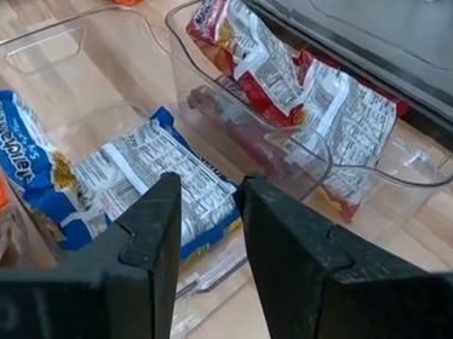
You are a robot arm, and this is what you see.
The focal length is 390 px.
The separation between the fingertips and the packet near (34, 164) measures 15.3 cm.
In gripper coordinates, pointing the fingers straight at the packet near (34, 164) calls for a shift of 9.5 cm left and 4.7 cm down.
